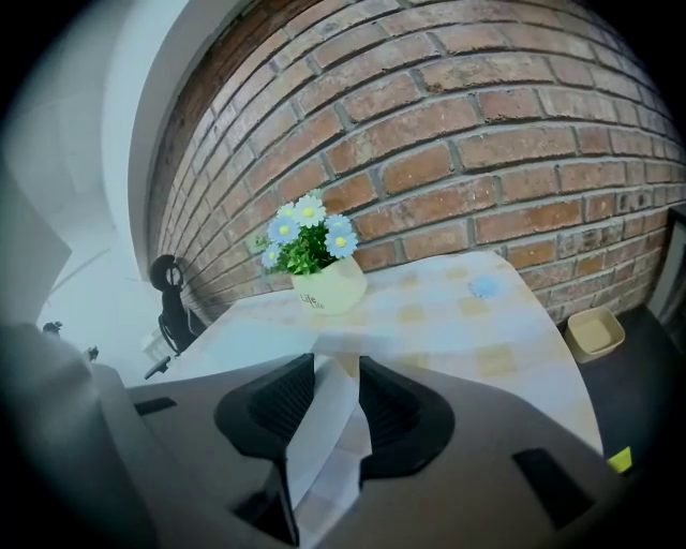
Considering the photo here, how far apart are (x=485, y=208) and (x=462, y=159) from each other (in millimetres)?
82

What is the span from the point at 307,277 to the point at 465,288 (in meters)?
0.217

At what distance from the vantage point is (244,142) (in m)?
0.251

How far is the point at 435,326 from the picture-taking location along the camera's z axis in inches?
6.23

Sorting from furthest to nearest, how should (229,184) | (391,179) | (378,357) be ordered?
(229,184) > (391,179) > (378,357)

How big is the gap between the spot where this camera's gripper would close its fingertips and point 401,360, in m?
0.084

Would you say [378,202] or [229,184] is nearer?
[378,202]

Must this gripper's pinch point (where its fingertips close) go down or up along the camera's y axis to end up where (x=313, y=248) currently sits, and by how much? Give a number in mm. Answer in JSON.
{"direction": "up", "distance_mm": 95}

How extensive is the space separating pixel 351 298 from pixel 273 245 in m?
0.138

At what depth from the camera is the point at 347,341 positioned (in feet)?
0.654

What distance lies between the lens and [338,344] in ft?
0.660

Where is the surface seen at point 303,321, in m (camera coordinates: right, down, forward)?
(-0.066, 0.080, 0.281)

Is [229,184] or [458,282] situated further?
[229,184]

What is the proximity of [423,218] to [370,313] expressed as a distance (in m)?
0.171

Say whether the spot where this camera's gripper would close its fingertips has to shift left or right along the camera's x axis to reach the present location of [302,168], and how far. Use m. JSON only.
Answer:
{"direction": "left", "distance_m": 0.060}

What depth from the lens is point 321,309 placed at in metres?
0.256

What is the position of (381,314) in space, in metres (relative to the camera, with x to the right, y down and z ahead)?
(0.054, 0.051, 0.212)

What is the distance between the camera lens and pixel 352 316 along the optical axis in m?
0.234

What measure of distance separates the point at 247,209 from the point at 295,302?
0.251 meters

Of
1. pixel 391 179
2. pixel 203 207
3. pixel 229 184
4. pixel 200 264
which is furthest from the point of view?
pixel 200 264

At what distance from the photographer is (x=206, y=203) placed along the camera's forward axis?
377 mm

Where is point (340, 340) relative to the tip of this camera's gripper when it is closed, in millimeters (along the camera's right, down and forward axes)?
(6, 31, 99)

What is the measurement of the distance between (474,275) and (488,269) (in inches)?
0.94

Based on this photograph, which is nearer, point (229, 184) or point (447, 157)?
point (447, 157)

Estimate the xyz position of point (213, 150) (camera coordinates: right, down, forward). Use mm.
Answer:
(-313, -311, 279)

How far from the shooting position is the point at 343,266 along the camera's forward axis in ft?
0.792

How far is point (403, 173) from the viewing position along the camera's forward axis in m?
0.210
